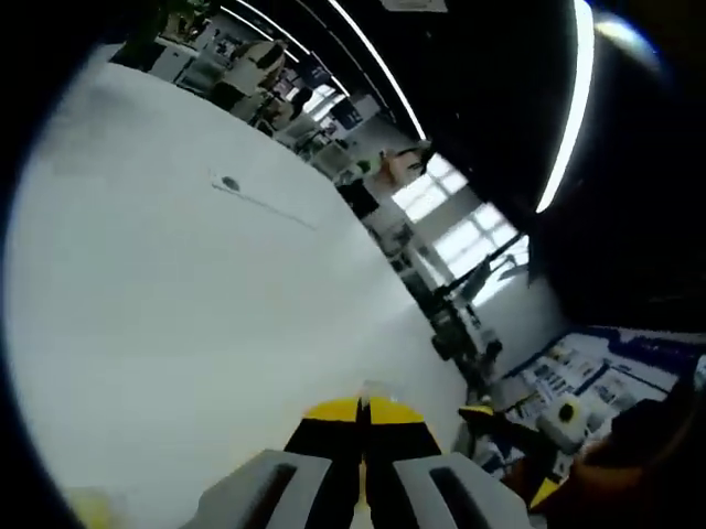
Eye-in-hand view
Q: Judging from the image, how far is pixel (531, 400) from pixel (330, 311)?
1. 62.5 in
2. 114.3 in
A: 2
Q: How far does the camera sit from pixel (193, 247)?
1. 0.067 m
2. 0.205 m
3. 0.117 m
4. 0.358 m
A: 2
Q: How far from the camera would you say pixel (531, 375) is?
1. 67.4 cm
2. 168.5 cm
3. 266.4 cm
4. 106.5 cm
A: 3
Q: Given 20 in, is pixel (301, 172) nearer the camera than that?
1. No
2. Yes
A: 1
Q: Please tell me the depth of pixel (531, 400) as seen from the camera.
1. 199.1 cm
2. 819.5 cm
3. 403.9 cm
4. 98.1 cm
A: 1
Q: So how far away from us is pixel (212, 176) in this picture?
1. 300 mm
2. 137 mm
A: 1
